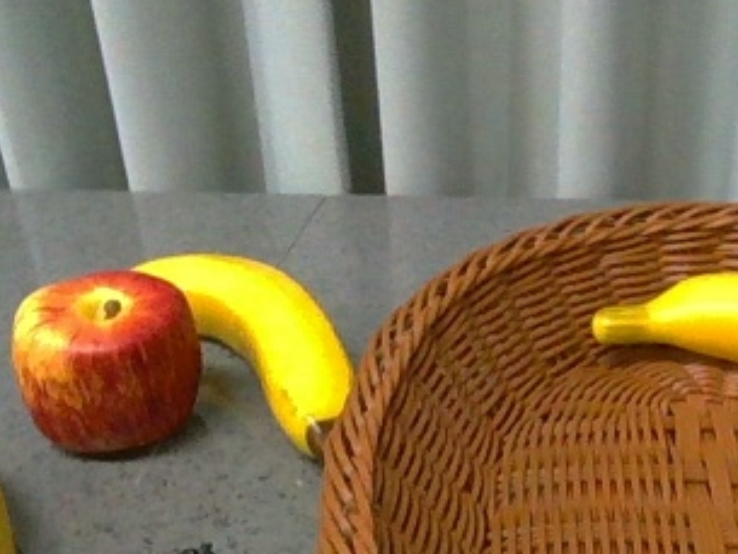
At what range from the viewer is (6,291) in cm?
54.9

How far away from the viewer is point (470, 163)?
0.66 meters

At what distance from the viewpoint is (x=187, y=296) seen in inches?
18.04

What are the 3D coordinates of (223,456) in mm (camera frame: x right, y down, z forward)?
(-57, 72, 392)

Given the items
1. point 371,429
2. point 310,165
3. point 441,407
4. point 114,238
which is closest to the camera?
point 371,429

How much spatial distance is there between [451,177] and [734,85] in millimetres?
195

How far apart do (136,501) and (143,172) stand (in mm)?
355

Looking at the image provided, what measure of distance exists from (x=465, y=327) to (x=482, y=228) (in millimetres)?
228

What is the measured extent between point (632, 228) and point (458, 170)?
0.26m

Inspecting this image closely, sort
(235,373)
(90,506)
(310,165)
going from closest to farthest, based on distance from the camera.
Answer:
1. (90,506)
2. (235,373)
3. (310,165)

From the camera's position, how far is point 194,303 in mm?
456

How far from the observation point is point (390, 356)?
0.33 metres

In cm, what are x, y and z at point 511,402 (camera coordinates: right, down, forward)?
(5.7, 5.1, 38.1)

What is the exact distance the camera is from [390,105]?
63.3 centimetres

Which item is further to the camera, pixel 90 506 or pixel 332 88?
pixel 332 88

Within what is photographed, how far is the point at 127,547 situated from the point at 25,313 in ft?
0.35

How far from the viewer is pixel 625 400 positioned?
1.262ft

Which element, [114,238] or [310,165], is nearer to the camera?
[114,238]

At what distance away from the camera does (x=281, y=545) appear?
1.117 ft

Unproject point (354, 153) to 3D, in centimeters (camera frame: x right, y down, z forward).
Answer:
(-0.8, -8.2, 66.1)

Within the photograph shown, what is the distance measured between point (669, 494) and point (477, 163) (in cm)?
37.1

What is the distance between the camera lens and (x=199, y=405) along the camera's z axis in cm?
42.7

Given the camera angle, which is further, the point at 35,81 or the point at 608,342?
the point at 35,81
